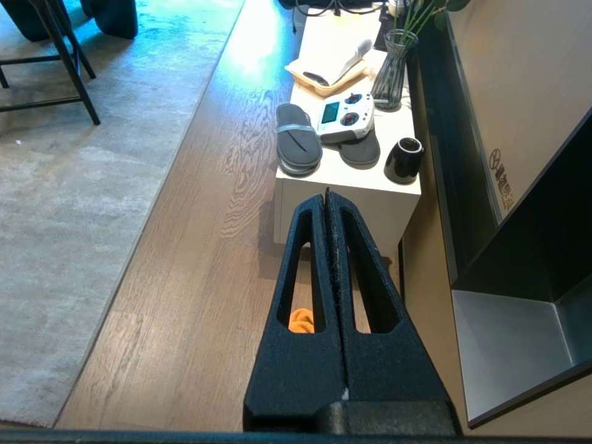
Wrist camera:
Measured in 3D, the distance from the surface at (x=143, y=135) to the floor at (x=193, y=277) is 29.5 inches.
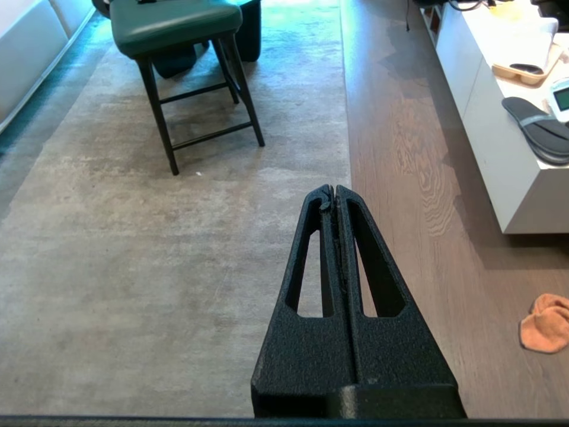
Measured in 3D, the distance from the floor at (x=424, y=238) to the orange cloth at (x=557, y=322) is 18.4 inches.
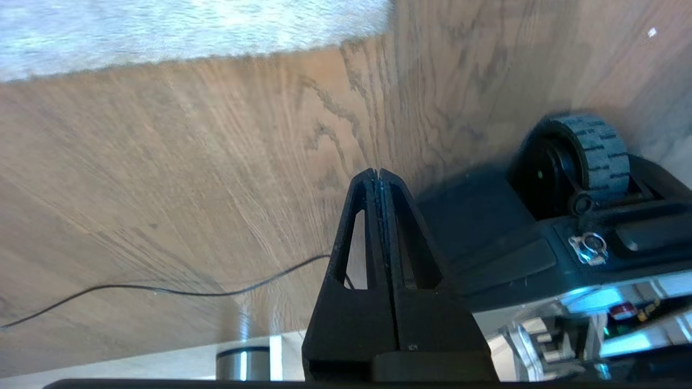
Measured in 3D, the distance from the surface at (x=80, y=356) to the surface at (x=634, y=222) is 56.9 inches.
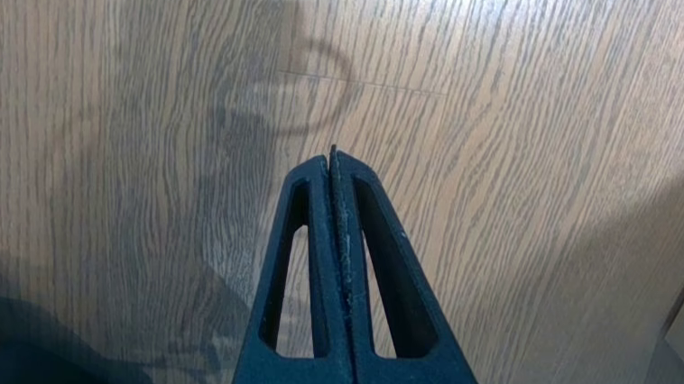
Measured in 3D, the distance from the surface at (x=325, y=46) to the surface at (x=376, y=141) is 3.2 inches.
